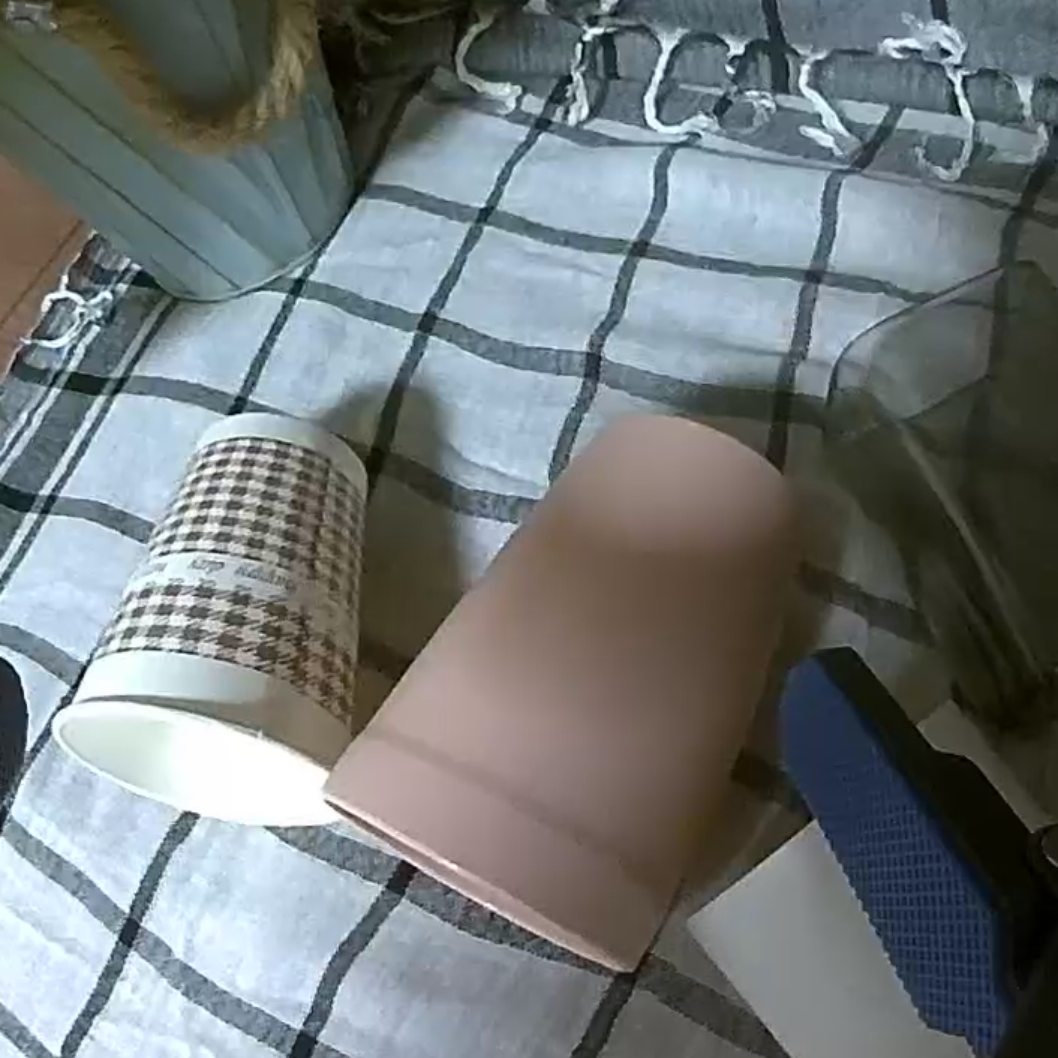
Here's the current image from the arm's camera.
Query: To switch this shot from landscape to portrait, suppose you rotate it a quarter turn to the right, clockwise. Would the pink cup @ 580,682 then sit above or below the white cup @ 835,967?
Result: above
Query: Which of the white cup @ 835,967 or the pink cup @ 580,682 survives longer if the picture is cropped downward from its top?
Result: the white cup
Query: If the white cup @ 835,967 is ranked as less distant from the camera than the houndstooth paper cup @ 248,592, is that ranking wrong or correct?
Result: correct
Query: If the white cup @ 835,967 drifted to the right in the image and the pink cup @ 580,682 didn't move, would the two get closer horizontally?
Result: no
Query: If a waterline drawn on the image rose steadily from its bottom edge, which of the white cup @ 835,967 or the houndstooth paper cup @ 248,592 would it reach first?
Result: the white cup
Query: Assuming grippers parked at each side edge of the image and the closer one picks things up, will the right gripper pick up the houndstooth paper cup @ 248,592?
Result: no
